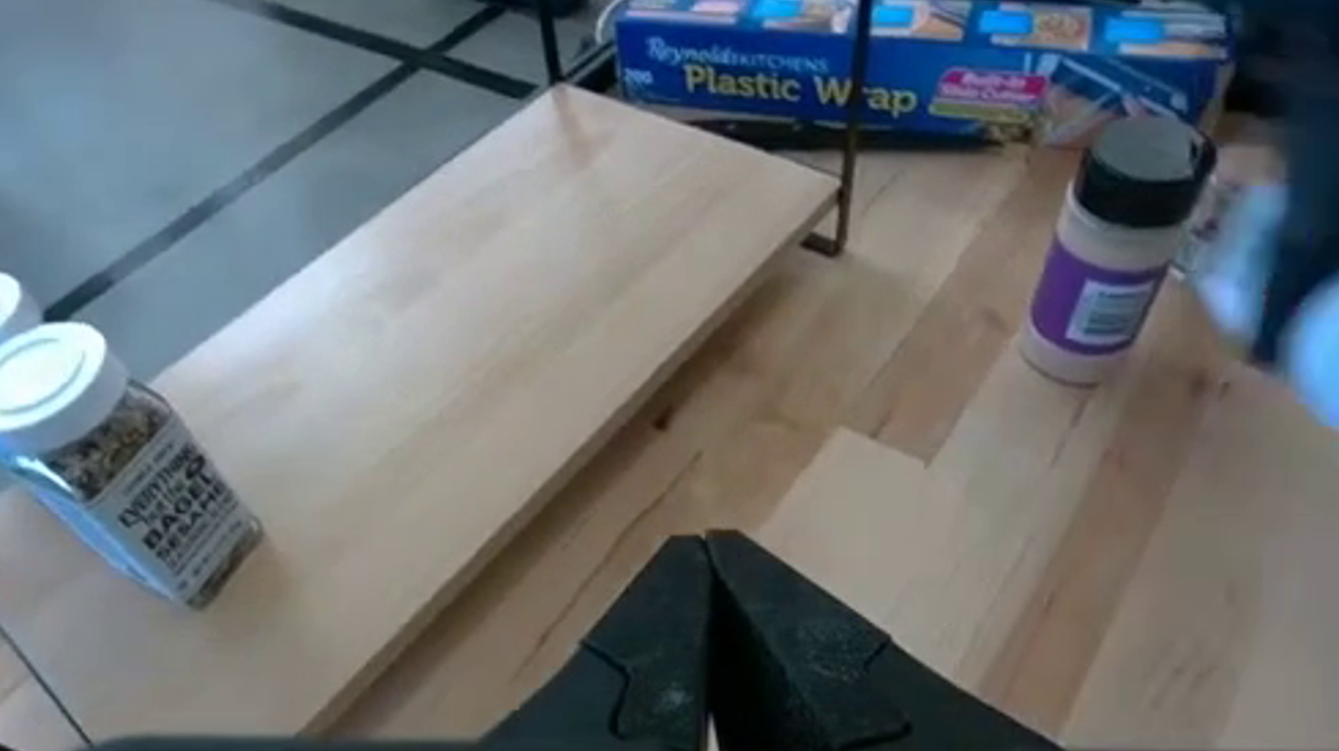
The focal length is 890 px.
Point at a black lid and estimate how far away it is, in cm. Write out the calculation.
Position in the image: (1149, 157)
Endpoints: (1090, 147), (1197, 196)
Size in pixels = √((1197 − 1090)² + (196 − 147)²) = 118 px
Real size ≈ 4.2 cm
Depth = focal length × real size / size in pixels = 890 × 4.2 / 118 = 31.7 cm
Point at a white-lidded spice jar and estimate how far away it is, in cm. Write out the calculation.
Position in the image: (88, 430)
Endpoints: (62, 514), (168, 408)
Size in pixels = √((168 − 62)² + (514 − 408)²) = 150 px
Real size ≈ 4.6 cm
Depth = focal length × real size / size in pixels = 890 × 4.6 / 150 = 27.3 cm
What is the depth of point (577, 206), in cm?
45.8
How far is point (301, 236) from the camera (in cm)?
188.7
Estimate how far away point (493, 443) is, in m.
0.36
